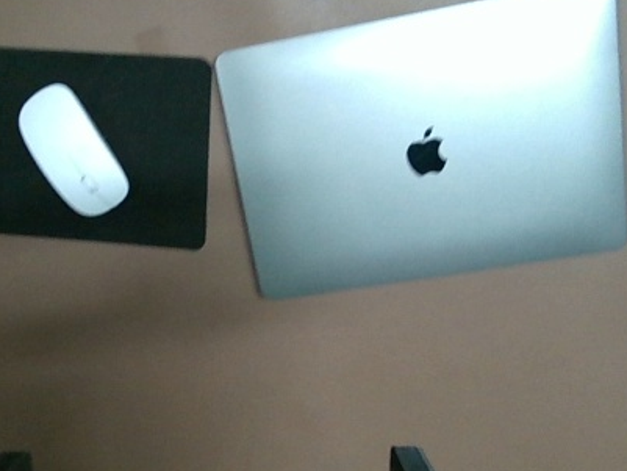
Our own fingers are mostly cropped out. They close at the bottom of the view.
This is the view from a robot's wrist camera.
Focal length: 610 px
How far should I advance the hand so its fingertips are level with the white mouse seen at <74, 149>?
Estimated 342 millimetres.
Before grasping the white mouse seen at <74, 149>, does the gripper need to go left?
Yes
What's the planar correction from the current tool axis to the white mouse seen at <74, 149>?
You'd move 137 millimetres left and 102 millimetres up.
